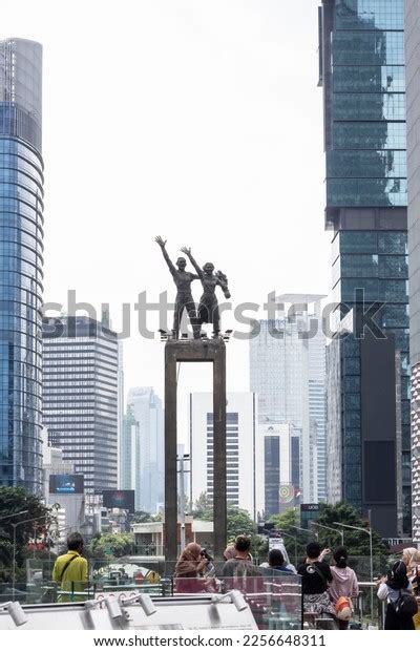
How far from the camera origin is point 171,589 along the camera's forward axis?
17.5 meters

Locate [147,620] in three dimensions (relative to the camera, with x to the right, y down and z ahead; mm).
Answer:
(-440, 2075, 10883)

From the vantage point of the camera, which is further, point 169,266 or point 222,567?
point 169,266

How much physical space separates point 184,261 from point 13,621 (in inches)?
1336

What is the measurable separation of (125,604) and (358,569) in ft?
61.0

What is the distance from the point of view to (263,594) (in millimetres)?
15859

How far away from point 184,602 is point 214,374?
104 feet

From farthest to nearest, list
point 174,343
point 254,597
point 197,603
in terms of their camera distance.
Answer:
point 174,343 → point 254,597 → point 197,603

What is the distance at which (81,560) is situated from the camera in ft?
63.7

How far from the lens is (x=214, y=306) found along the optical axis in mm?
44125

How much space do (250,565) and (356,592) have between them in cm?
204

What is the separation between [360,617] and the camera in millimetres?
22422

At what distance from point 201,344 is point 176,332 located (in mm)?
867

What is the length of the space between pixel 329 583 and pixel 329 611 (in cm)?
72

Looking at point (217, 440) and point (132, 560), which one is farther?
point (217, 440)

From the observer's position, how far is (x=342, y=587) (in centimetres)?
1894

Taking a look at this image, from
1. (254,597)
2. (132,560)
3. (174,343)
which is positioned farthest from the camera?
(174,343)

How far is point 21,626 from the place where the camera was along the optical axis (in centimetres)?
1038

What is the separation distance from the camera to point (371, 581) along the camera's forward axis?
28.4 metres

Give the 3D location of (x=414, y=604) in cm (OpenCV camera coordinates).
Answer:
(213, 290, 1609)

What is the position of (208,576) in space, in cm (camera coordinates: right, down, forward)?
(-2, 277, 1705)

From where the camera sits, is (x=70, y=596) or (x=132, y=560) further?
(x=132, y=560)

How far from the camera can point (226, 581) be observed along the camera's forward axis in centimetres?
1650
